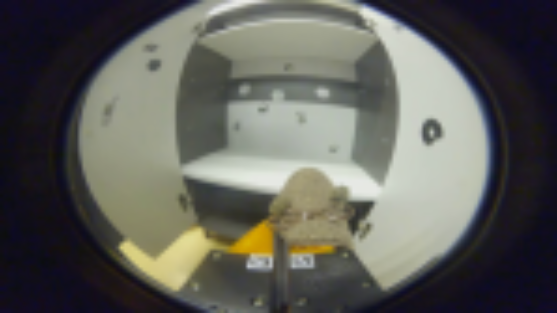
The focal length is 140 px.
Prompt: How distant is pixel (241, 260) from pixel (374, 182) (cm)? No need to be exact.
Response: around 33 cm

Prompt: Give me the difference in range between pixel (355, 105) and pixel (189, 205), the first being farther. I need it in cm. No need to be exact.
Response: around 10 cm

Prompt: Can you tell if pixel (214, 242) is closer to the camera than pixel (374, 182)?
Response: no

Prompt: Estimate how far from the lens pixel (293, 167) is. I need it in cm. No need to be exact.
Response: around 38 cm

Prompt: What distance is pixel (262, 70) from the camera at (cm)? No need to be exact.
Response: around 43 cm

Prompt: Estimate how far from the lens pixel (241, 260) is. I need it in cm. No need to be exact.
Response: around 6 cm

